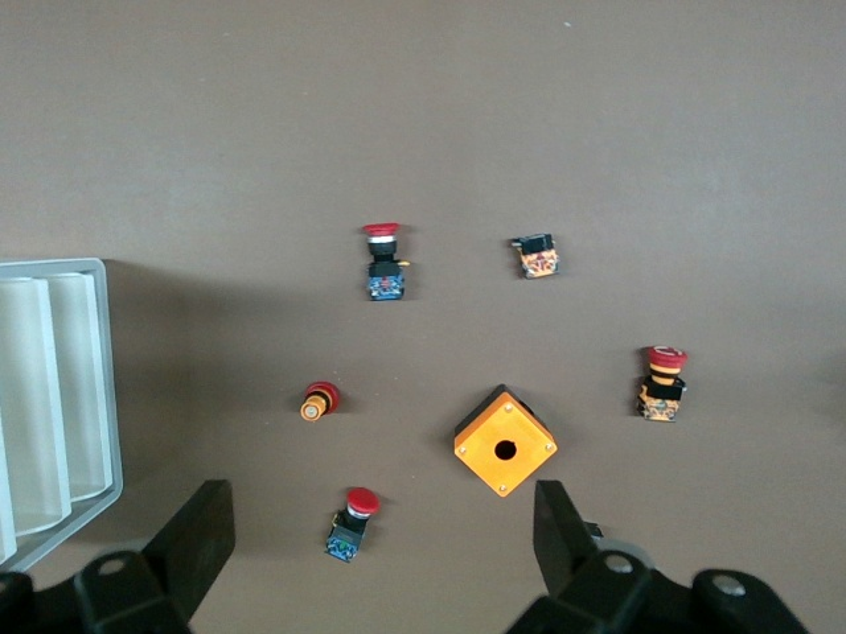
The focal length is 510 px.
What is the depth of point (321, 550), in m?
0.61
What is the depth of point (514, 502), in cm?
58.7
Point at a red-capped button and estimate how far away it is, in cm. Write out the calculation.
Position in the image: (362, 501)
Edges: (348, 496), (378, 506)
Apparent span = sqrt((378 - 348)^2 + (506 - 496)^2) = 32 px
Physical span ≈ 3.6 cm
Distance = focal length * physical span / apparent span = 510 * 3.6 / 32 = 57.4 cm
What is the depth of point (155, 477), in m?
0.61
